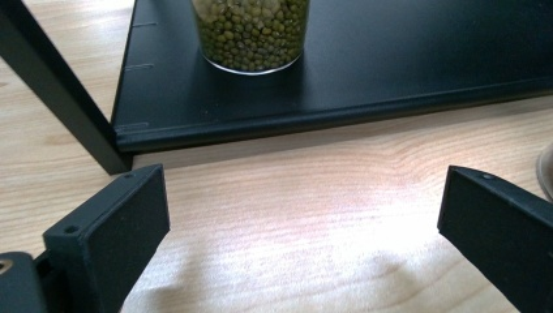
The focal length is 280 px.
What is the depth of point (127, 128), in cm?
13.4
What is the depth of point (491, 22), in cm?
19.5
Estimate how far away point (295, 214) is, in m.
0.120
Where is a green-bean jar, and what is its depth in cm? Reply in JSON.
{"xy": [251, 29], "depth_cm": 13.8}
